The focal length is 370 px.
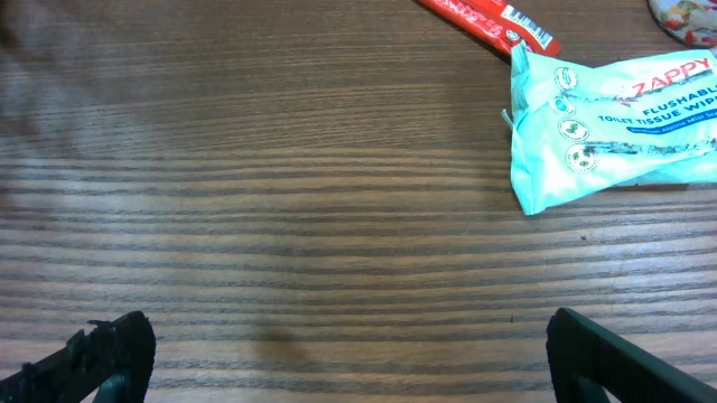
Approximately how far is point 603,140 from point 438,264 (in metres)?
0.096

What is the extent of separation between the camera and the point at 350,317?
0.165 m

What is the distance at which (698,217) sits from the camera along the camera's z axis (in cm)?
19.5

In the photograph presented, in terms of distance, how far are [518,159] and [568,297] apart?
72 millimetres

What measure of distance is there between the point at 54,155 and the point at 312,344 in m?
0.151

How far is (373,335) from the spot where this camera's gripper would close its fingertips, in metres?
0.074

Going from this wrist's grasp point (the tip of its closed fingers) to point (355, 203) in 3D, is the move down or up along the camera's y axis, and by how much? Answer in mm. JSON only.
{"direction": "up", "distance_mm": 33}

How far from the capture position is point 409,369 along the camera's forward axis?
162 millimetres

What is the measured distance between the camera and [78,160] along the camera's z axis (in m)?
0.172

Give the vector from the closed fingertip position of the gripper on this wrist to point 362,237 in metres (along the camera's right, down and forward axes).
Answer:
(0.002, -0.017, 0.080)

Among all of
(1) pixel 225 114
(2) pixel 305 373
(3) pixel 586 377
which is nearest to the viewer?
(3) pixel 586 377

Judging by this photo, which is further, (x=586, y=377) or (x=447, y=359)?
(x=447, y=359)

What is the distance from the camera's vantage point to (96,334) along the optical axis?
7.7 centimetres

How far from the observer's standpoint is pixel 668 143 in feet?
0.549

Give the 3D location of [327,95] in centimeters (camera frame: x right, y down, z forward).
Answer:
(-1.7, -5.7, 19.3)

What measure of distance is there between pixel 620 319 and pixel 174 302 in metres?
0.211

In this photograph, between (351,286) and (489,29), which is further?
(489,29)

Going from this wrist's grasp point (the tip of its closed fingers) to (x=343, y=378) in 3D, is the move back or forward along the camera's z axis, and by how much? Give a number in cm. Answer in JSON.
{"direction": "forward", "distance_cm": 6.3}

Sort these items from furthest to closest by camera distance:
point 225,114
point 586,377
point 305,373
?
point 225,114
point 305,373
point 586,377

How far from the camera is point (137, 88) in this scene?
184 millimetres

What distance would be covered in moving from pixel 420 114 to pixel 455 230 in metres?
0.064

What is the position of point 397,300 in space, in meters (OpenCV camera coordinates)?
(0.017, 0.046, 0.169)

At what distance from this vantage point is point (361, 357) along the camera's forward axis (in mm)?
162

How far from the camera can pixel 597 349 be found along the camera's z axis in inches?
2.83

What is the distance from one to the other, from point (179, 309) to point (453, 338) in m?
0.124

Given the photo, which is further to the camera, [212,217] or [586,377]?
[212,217]

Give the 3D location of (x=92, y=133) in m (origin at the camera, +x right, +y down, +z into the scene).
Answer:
(-0.130, -0.034, 0.175)
